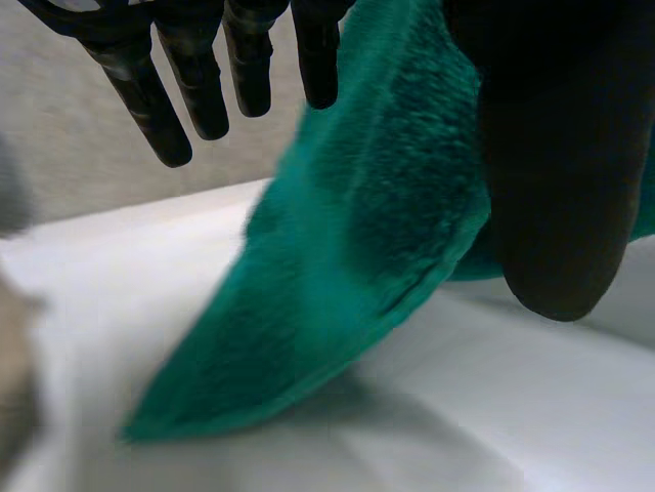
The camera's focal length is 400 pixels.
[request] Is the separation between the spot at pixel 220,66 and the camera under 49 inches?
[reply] yes
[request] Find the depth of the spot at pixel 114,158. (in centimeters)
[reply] 56.8 centimeters
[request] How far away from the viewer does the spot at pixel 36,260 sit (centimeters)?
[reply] 39.3 centimeters
